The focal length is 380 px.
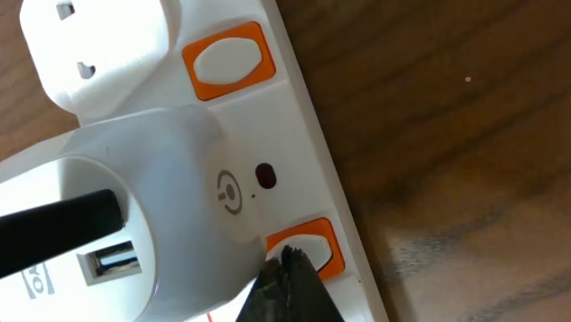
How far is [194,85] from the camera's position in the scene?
98mm

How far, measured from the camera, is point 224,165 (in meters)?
0.079

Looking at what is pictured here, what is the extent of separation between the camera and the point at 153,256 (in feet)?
0.226

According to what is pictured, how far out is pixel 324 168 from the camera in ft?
0.336

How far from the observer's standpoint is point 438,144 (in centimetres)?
10.7

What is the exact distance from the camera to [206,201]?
7.1cm

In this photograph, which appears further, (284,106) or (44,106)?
(44,106)

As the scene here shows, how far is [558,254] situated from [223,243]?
0.089 m

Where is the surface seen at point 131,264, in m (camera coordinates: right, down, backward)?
(-0.031, 0.021, -0.075)

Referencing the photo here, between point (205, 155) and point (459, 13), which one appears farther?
point (459, 13)

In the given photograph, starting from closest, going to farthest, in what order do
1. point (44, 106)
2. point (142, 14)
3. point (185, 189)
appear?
point (185, 189) → point (142, 14) → point (44, 106)

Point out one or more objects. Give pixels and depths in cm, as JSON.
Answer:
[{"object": "socket", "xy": [296, 117], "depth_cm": 9.9}, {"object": "small white plug", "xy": [98, 29], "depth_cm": 10.0}, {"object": "white adapter", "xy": [121, 233], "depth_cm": 7.1}]

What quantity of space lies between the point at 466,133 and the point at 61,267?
10.4 centimetres

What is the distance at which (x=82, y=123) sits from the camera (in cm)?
10.9

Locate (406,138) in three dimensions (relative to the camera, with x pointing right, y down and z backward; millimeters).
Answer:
(34, -7, -109)

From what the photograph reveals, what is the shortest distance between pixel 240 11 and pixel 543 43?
7.7 centimetres

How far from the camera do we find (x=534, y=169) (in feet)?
0.331
